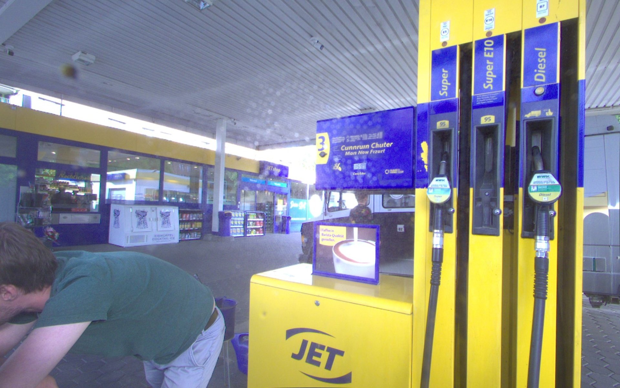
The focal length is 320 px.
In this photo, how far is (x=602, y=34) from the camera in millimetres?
1107

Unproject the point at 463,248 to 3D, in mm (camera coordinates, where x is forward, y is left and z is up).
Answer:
(4758, -2292, -699)

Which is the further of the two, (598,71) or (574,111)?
(574,111)

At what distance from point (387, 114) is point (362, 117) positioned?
127 millimetres

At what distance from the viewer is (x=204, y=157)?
41.7 ft

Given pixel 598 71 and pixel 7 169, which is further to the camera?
pixel 7 169

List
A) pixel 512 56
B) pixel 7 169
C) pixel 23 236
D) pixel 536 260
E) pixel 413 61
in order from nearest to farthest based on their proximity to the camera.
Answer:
1. pixel 413 61
2. pixel 512 56
3. pixel 536 260
4. pixel 23 236
5. pixel 7 169

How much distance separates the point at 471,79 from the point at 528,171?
1.40 ft

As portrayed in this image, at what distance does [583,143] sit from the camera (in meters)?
1.11

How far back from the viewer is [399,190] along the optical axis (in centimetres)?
143

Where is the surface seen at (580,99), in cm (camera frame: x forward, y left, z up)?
(118, -101, 36)

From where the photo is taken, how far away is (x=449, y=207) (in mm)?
1158

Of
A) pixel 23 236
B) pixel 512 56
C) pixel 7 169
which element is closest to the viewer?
pixel 512 56

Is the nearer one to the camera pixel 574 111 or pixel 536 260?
pixel 574 111

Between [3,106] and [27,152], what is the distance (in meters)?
1.14

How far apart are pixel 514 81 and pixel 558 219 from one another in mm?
523

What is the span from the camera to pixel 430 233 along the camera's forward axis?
16.5ft

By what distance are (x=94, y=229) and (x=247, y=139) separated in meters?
8.31

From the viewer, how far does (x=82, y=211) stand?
927cm

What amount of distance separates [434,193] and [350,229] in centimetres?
383

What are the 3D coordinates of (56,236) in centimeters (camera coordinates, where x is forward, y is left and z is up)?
(781, 624, -86)

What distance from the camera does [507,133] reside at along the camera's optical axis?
1.13m

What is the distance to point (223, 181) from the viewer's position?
40.9 feet
